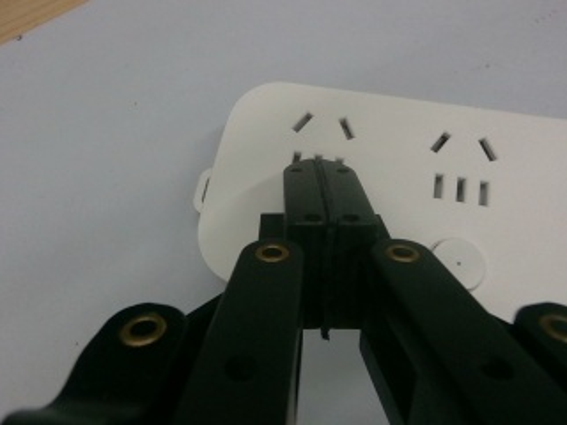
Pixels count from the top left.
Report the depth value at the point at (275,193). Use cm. 11.4
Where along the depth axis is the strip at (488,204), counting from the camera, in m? 0.109
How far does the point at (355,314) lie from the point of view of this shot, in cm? 8.4
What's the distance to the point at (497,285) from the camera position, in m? 0.102
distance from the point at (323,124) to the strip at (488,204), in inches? 2.1
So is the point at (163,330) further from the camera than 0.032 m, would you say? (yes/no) yes
